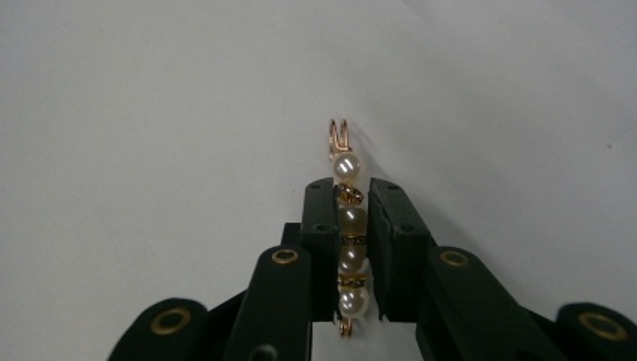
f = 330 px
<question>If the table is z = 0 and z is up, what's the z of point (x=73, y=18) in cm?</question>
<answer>0.0 centimeters</answer>
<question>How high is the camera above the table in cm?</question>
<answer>11.8 centimeters</answer>
